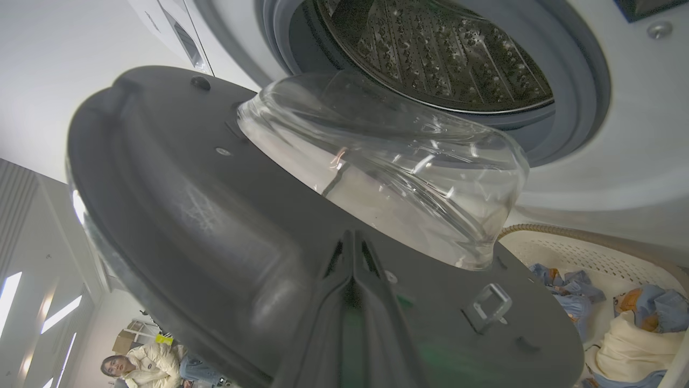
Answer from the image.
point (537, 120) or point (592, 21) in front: point (592, 21)
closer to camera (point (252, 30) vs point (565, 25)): point (565, 25)
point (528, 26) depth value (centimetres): 14
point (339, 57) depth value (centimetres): 37
